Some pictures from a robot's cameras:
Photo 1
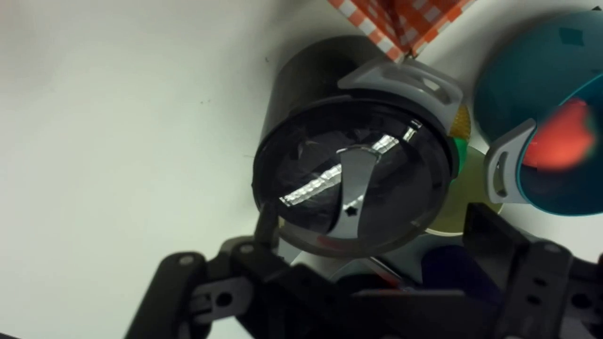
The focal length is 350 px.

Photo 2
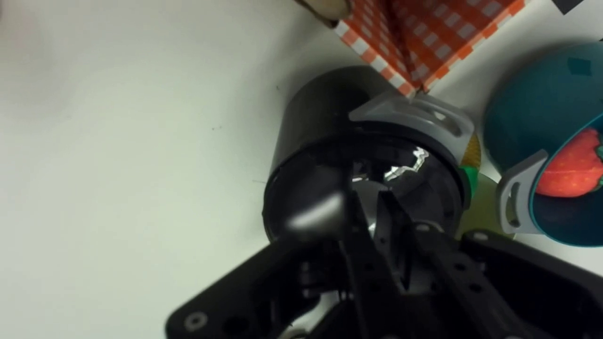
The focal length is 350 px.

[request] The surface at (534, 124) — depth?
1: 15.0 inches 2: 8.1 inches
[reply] 2: 8.1 inches
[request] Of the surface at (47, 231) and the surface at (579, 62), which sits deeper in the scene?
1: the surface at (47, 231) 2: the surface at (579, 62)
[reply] 1: the surface at (47, 231)
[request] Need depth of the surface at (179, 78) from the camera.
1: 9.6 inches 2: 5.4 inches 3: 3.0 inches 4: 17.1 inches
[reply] 1: 9.6 inches
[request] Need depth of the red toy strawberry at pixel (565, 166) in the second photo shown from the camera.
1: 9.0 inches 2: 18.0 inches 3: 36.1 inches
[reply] 1: 9.0 inches
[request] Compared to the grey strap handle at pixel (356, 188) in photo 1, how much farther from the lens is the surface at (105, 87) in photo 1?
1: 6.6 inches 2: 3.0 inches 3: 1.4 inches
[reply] 2: 3.0 inches
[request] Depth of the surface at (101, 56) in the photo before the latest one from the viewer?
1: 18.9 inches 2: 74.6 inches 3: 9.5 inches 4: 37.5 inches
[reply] 3: 9.5 inches
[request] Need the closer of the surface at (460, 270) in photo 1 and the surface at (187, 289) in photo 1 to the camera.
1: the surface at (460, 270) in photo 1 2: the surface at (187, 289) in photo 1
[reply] 2: the surface at (187, 289) in photo 1
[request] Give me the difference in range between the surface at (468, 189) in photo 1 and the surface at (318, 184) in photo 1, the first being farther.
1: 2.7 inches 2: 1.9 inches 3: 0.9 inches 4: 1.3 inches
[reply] 1: 2.7 inches
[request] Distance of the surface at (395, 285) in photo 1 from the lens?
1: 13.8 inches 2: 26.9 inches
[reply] 1: 13.8 inches
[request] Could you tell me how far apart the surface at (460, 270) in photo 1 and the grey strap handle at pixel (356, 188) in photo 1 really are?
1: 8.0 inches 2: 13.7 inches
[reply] 1: 8.0 inches
